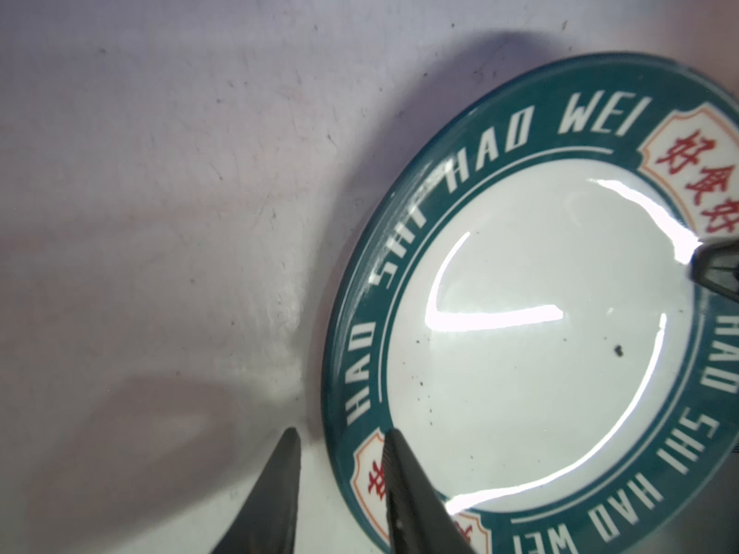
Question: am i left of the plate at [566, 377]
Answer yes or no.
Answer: yes

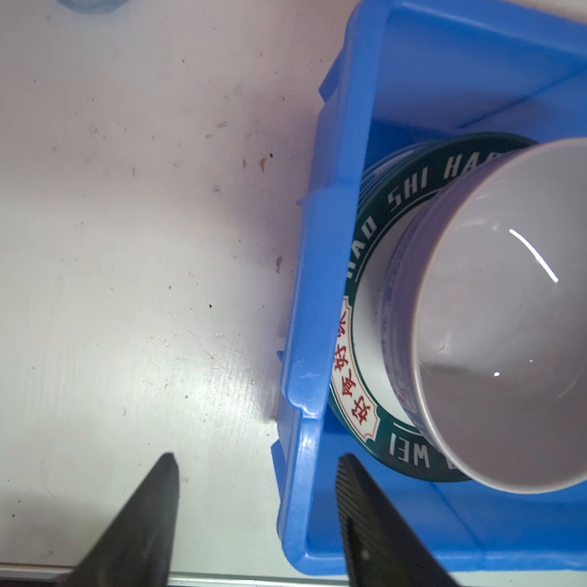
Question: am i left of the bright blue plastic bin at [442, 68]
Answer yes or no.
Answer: yes

